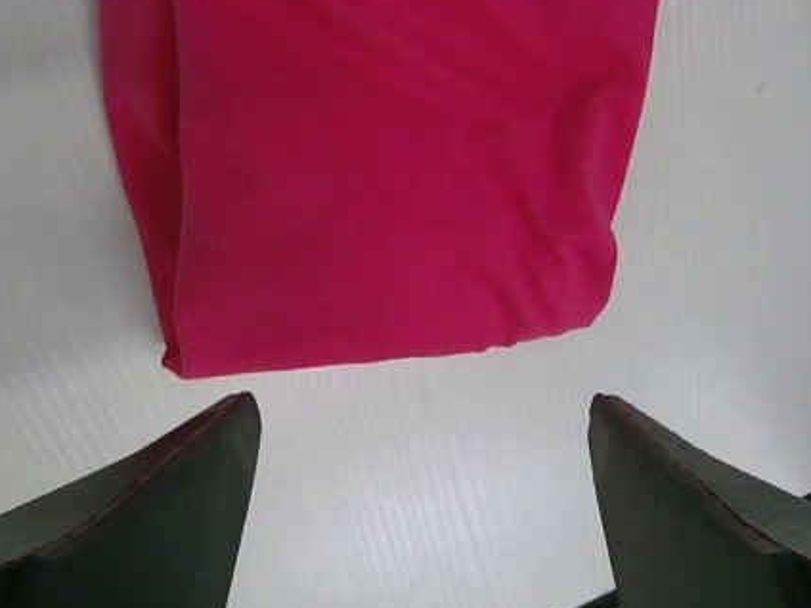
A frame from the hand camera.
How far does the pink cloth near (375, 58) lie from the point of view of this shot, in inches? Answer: 9.2 inches
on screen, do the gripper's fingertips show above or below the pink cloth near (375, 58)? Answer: below
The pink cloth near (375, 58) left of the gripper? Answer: yes
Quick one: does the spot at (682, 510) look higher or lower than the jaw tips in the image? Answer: lower
